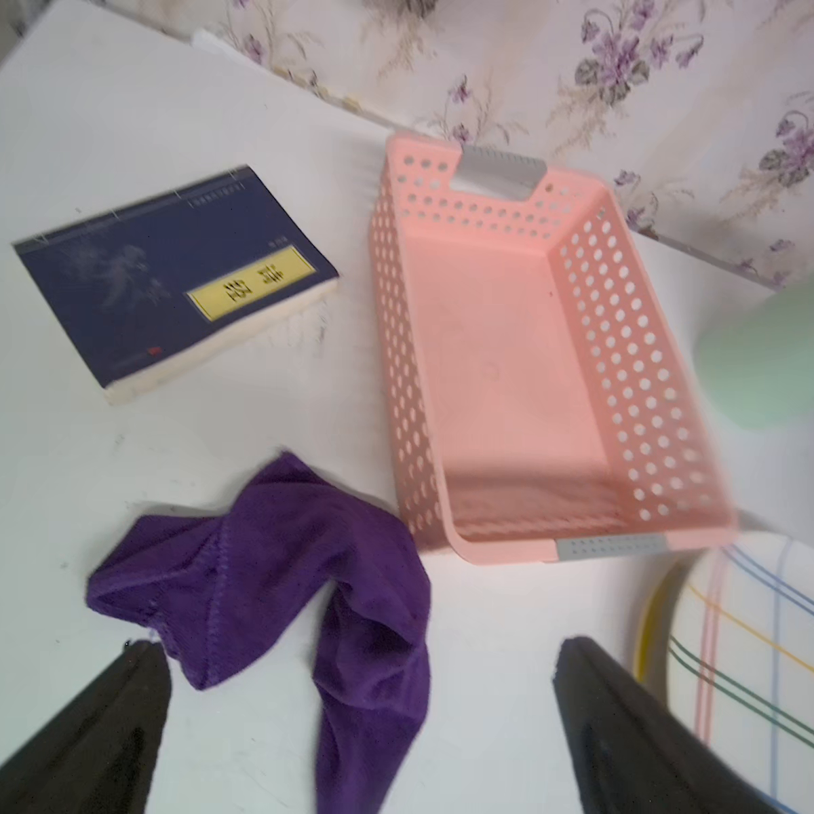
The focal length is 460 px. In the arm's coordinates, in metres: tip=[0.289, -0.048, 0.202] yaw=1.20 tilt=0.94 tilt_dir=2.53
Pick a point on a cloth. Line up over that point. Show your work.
Cloth: pixel (287, 585)
Spot straight below the gripper: (265, 639)
Gap right in the picture ≈ 0.009 m
Gap up in the picture ≈ 0.026 m
Picture right, in the arm's axes = (cos(yaw), sin(yaw)) = (cos(1.20), sin(1.20)) = (0.362, 0.932)
Picture up, in the arm's axes = (-sin(yaw), cos(yaw)) = (-0.932, 0.362)
Move = gap right * picture right + gap up * picture up = 0.009 * (0.362, 0.932) + 0.026 * (-0.932, 0.362) = (-0.021, 0.018) m
New position = tip + move = (0.289, -0.048) + (-0.021, 0.018) = (0.268, -0.030) m
Length of the move = sqrt((-0.021)^2 + 0.018^2) = 0.028 m
Lined up before moving (within 0.02 m)? 0.028 >= 0.02, so no
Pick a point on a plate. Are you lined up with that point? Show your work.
Plate: pixel (780, 669)
Spot straight below the gripper: (265, 639)
Gap right in the picture ≈ 0.354 m
Gap up in the picture ≈ -0.022 m
Picture right, in the arm's axes = (cos(yaw), sin(yaw)) = (cos(1.20), sin(1.20)) = (0.362, 0.932)
Picture up, in the arm's axes = (-sin(yaw), cos(yaw)) = (-0.932, 0.362)
Move = gap right * picture right + gap up * picture up = 0.354 * (0.362, 0.932) + (-0.022) * (-0.932, 0.362) = (0.149, 0.322) m
New position = tip + move = (0.289, -0.048) + (0.149, 0.322) = (0.438, 0.274) m
Length of the move = sqrt(0.149^2 + 0.322^2) = 0.355 m
Lined up (within 0.02 m)? 0.355 >= 0.02, so no
